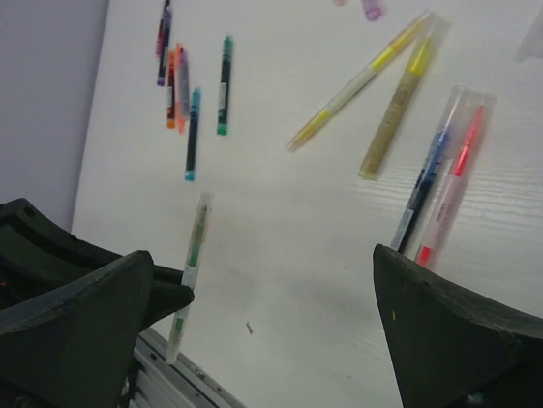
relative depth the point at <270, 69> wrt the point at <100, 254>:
13.4cm
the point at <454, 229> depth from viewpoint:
23.8cm
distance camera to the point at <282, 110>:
36.3cm
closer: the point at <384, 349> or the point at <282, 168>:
the point at <384, 349>
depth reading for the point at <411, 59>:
26.6cm
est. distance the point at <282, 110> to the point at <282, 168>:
5.6cm
